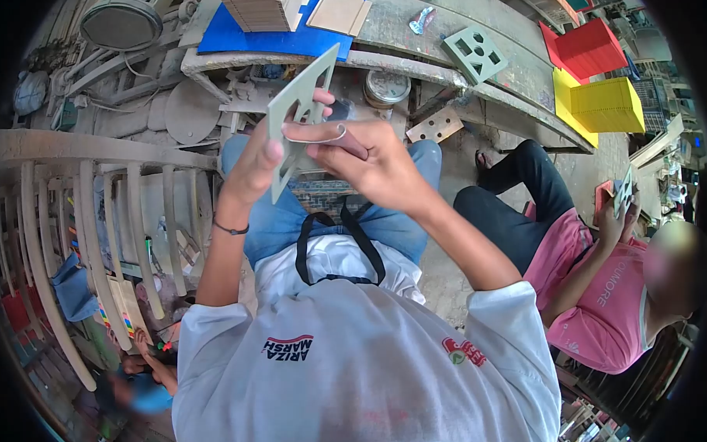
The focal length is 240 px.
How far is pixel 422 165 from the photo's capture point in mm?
531

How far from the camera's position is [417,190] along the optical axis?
20.0cm

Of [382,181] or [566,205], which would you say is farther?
[566,205]

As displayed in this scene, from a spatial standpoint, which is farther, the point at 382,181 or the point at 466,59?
the point at 466,59

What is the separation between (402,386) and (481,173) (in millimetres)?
1149

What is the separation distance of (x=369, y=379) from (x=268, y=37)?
1.918ft

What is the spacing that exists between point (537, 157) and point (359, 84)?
65.3cm

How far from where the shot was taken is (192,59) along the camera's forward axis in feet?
1.202

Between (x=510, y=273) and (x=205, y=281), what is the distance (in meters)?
0.396

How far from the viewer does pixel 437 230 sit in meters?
0.228

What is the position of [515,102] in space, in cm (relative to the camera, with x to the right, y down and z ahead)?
(41.8, -30.7, 45.3)

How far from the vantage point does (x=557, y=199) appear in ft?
1.855

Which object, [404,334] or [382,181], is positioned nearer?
[382,181]

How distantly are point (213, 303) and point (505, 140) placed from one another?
1.413m

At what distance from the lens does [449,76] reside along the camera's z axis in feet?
1.400

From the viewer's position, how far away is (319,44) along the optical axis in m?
0.379

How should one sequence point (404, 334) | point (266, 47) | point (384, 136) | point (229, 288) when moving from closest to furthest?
point (384, 136), point (404, 334), point (229, 288), point (266, 47)

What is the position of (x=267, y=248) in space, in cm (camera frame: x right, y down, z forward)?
(-17.2, 5.5, 45.3)

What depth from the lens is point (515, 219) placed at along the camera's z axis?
0.587 metres

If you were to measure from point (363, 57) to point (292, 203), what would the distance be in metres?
0.350

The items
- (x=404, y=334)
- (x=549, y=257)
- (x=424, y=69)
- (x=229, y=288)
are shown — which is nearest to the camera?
(x=404, y=334)

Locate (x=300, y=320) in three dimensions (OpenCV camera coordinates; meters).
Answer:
(-0.058, 0.110, 0.245)

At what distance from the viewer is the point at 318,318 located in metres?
0.257
